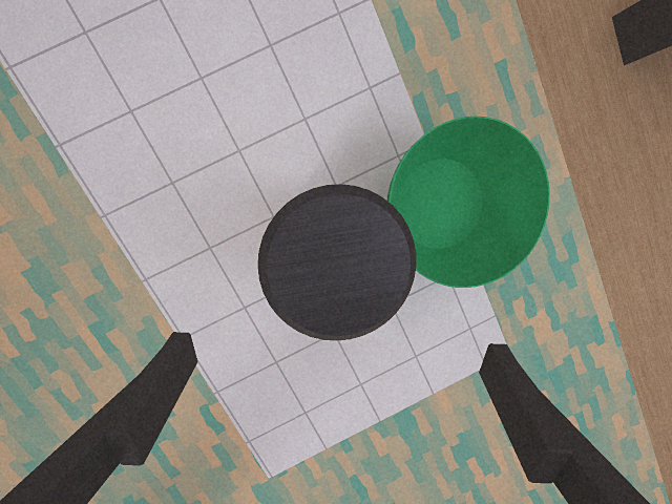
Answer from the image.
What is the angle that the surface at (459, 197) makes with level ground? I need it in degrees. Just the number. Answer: 0
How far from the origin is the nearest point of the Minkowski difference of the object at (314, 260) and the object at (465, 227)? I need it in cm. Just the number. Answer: 0.9
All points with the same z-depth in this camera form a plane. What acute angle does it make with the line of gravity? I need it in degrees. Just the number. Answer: 79
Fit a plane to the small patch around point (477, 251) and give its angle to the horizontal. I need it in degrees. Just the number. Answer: 61
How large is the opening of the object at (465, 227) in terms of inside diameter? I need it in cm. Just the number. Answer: 10.6
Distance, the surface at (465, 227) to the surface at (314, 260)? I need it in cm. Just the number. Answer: 16.9
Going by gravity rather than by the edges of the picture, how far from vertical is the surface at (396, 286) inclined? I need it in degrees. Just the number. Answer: 90
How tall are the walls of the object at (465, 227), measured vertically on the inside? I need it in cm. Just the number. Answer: 4.5
